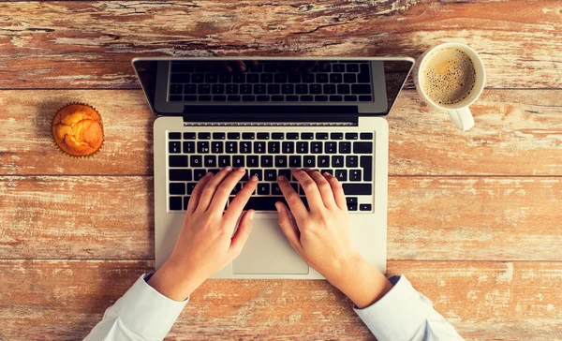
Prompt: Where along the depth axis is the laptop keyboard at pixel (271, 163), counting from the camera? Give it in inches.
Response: 33.0 inches.

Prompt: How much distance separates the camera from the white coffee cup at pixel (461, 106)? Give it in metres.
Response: 0.805 metres.

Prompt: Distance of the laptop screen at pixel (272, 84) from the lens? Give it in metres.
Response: 0.783 metres.

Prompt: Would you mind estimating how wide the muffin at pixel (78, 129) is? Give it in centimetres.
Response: 7.1 centimetres.

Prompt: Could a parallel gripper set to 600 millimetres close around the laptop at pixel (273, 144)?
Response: Yes.

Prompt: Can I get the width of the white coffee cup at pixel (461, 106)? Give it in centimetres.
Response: 9.1 centimetres.

